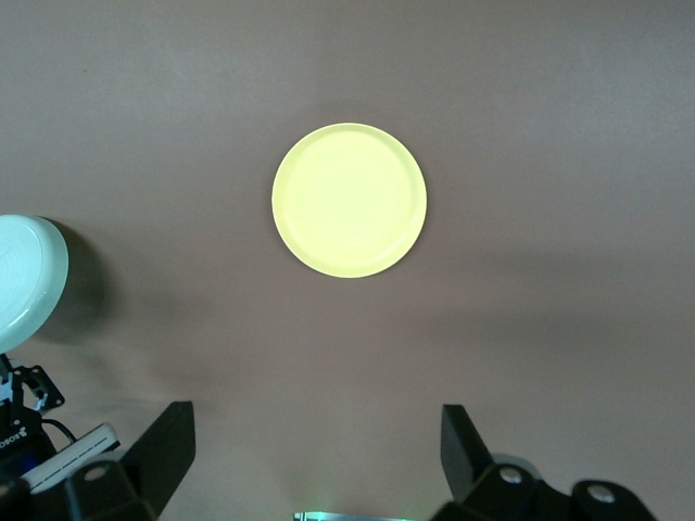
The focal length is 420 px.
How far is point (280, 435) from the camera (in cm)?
60.5
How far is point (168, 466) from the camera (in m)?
0.128
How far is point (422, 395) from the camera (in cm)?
57.9
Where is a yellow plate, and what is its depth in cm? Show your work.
Position in the image: (349, 189)
Edges: (294, 145), (403, 254)
Apparent size = sqrt((403 - 294)**2 + (254 - 145)**2) = 154 px
True size ~ 18.6 cm
Distance = focal length * true size / apparent size = 420 * 18.6 / 154 = 50.7 cm
